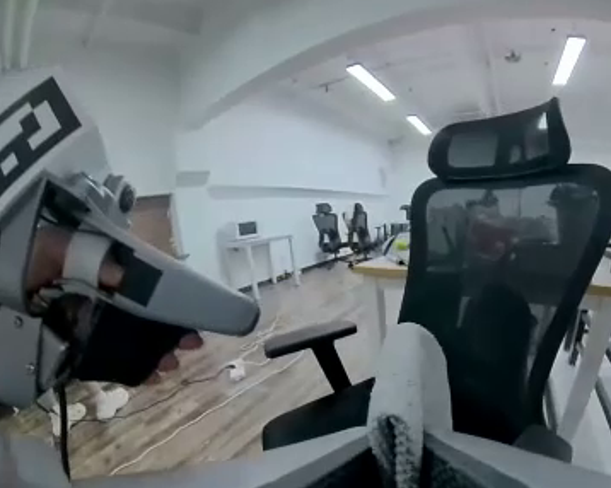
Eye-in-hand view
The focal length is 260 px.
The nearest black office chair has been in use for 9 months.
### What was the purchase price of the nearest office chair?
The price of the chair cannot be determined from the photograph.

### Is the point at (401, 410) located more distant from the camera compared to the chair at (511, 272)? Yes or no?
No.

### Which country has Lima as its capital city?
Lima is the capital city of Peru.

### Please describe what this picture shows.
The picture shows a wide-angle view of a white-walled room with a wood-look floor and office furniture, with parts of a gripper device in the foreground.

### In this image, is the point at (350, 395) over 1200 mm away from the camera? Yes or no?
No.

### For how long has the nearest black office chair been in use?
9 months

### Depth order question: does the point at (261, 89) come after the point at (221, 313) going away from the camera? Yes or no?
Yes.

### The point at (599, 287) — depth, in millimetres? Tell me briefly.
Maybe 322 mm.

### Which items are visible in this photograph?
The photograph shows black office chairs, tables, a white microwave-like appliance, cables on the floor, ceiling lights and parts of a gripper device.

